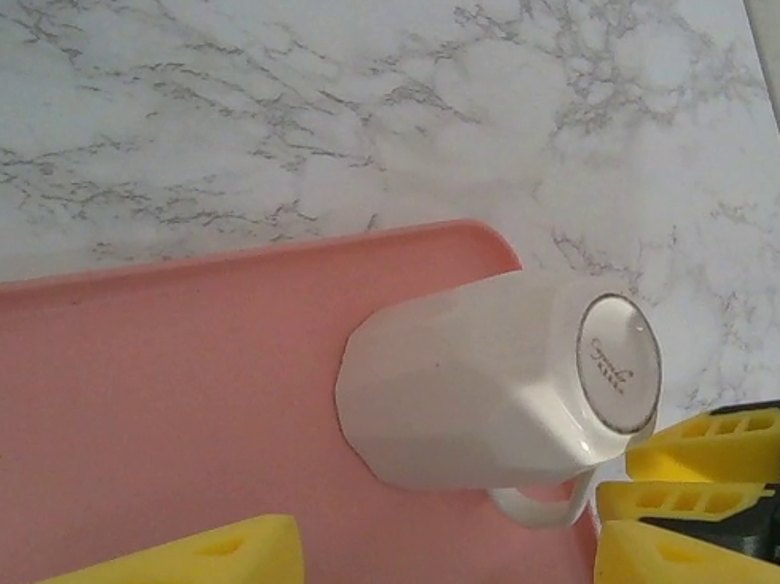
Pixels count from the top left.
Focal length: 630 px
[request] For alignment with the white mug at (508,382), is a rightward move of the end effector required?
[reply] Yes.
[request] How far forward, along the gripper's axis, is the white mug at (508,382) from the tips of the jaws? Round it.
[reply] Approx. 0.09 metres.
